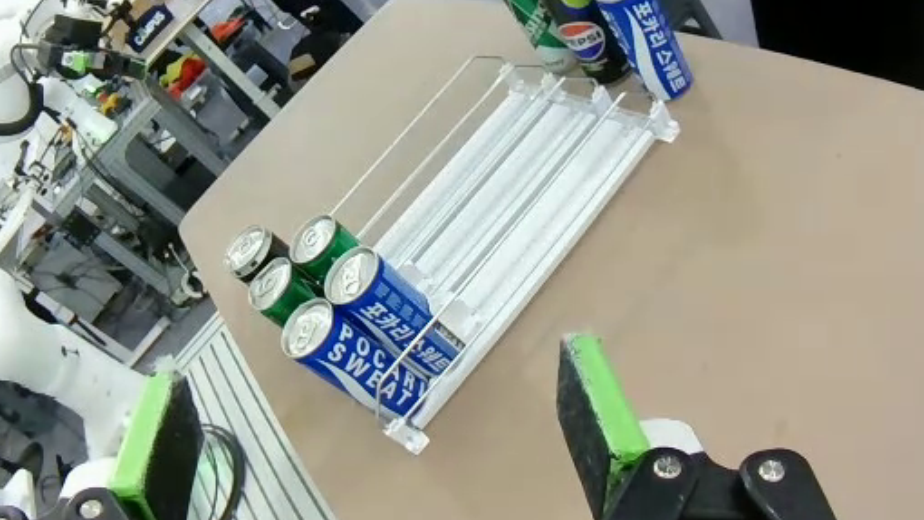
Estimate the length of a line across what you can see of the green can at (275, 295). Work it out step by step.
Real span ~ 4.8 cm
Edge pixels: (259, 311), (299, 274)
Span in the image = sqrt((299 - 259)**2 + (311 - 274)**2) = 54 px
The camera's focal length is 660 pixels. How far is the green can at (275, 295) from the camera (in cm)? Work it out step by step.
Distance from the camera = focal length * real span / span in the image = 660 * 4.8 / 54 = 58.7 cm
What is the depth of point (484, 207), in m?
0.675
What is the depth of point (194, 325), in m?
2.716
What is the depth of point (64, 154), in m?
2.598
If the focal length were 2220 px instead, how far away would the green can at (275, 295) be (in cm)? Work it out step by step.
Distance from the camera = focal length * real span / span in the image = 2220 * 4.8 / 54 = 197.3 cm
